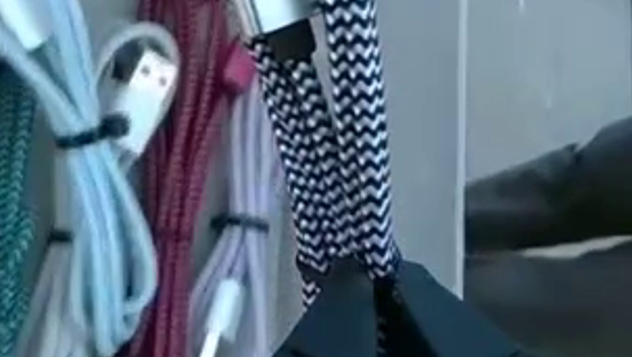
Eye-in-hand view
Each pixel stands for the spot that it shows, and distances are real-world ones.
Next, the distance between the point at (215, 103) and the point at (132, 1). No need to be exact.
4cm.
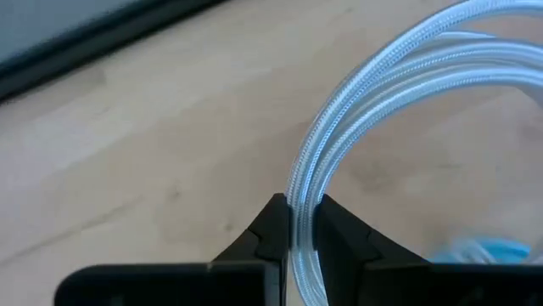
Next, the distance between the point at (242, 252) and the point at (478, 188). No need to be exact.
26cm.
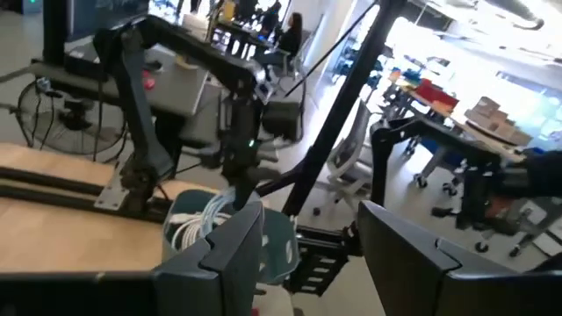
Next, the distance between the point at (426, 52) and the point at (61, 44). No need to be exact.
480cm.
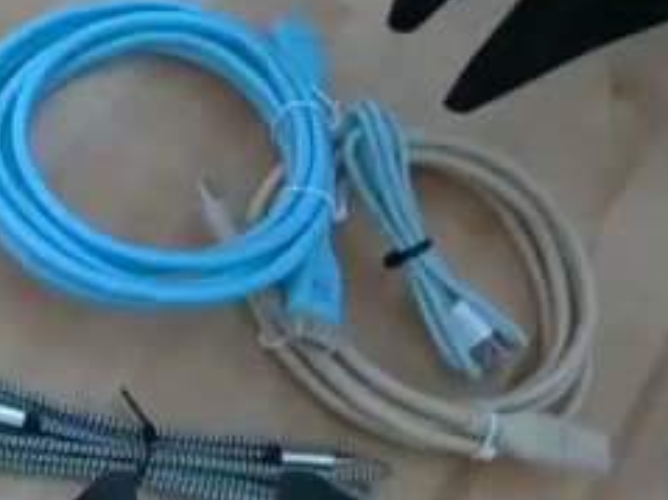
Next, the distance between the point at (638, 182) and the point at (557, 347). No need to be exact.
11cm.
